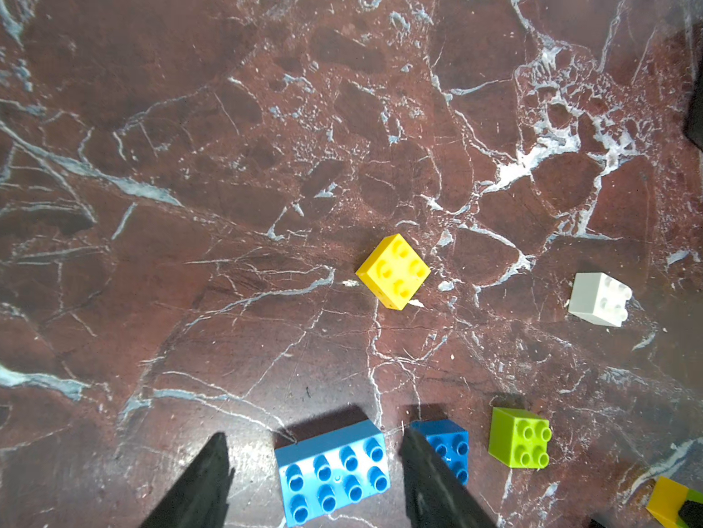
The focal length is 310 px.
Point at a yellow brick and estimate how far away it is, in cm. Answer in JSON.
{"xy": [393, 271], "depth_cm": 18.2}
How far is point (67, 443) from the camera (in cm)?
15.5
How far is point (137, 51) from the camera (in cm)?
16.8
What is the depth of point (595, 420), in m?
0.255
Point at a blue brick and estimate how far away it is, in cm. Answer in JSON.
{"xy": [335, 466], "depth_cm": 17.3}
